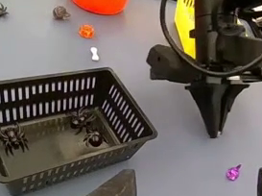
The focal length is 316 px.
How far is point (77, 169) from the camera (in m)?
0.303
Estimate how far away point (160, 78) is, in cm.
37.4
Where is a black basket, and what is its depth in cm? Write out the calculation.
Pixel: (59, 125)
Endpoints: (47, 75), (80, 174)
Apparent size = sqrt((80 - 47)**2 + (174 - 75)**2) = 104 px
Real size ~ 10.9 cm
Distance from the camera = focal length * real size / apparent size = 316 * 10.9 / 104 = 33.1 cm
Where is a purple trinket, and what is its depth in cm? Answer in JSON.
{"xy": [233, 172], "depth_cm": 39.5}
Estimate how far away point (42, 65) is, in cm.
41.3
